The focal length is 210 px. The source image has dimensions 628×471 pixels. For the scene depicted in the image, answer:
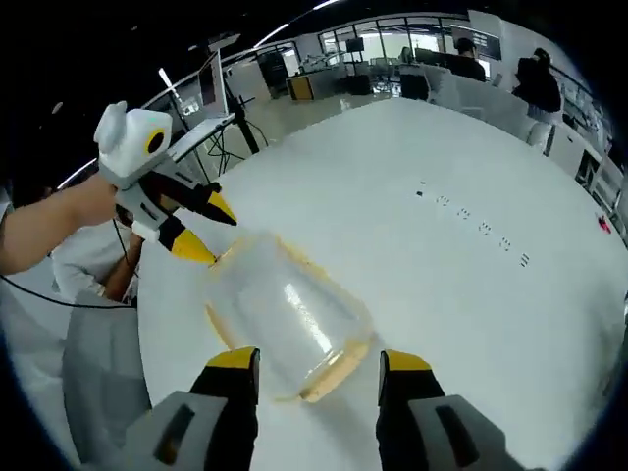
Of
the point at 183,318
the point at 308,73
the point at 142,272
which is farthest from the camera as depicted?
the point at 308,73

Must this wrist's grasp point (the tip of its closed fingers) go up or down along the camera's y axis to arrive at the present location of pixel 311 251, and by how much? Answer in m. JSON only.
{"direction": "up", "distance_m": 0.054}

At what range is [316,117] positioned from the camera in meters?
2.88

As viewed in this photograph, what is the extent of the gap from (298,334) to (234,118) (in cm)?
62.4

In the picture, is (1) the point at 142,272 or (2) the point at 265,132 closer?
(1) the point at 142,272

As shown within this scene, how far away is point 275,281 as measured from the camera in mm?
286

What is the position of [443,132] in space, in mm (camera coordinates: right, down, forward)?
(371, -344, 445)

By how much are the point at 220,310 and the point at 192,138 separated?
58.2 cm

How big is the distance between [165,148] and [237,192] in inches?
11.98

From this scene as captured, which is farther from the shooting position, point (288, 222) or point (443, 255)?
point (288, 222)

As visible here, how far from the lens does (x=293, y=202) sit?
1.261 ft

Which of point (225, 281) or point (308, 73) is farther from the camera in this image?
point (308, 73)

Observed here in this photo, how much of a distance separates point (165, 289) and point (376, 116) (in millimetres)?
803

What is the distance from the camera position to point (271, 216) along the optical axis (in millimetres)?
376

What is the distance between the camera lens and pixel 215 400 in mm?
53

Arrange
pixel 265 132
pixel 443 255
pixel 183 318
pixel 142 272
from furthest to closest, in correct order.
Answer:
pixel 265 132 > pixel 142 272 > pixel 183 318 > pixel 443 255

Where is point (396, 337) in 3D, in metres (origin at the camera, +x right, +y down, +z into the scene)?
(0.089, 0.095, 0.201)

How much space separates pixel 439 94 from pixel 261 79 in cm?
489.6

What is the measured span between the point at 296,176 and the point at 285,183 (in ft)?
0.11

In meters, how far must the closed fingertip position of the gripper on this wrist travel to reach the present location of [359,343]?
0.10

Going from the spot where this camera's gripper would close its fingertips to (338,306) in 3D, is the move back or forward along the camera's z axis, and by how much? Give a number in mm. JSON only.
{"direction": "forward", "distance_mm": 113}

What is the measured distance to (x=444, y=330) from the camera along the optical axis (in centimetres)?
18.7

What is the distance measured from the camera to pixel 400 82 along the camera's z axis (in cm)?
264.7

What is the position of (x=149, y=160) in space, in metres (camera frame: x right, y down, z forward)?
(-0.182, -0.099, 0.156)

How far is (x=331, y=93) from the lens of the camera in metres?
3.69

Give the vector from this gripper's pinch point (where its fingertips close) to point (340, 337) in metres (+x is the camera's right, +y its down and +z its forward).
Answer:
(0.017, 0.042, 0.090)

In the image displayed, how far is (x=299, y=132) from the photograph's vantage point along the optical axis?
24.63 inches
